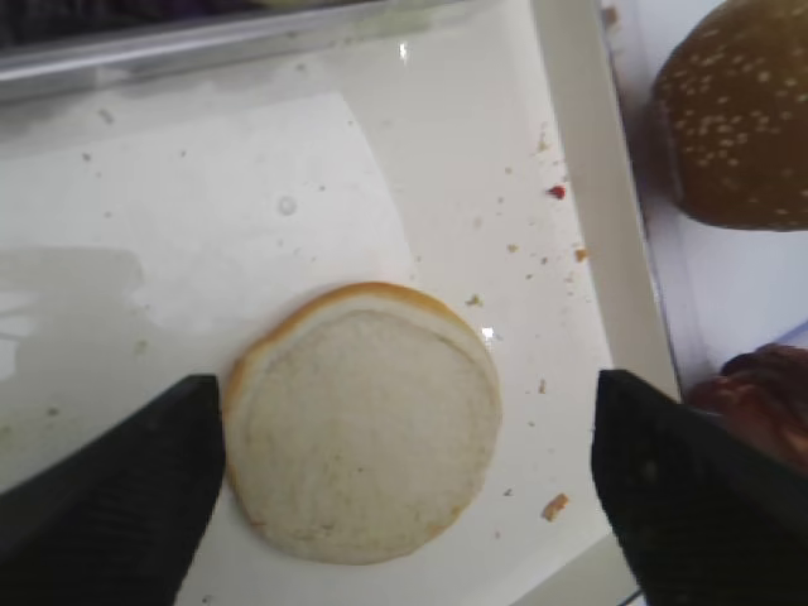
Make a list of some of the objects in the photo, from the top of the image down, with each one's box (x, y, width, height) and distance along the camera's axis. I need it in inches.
- sesame burger bun: [654, 0, 154, 231]; 8.1 in
- white tray: [0, 0, 674, 606]; 7.1 in
- white tray: [603, 0, 205, 389]; 11.5 in
- metal food pan: [0, 0, 476, 102]; 5.1 in

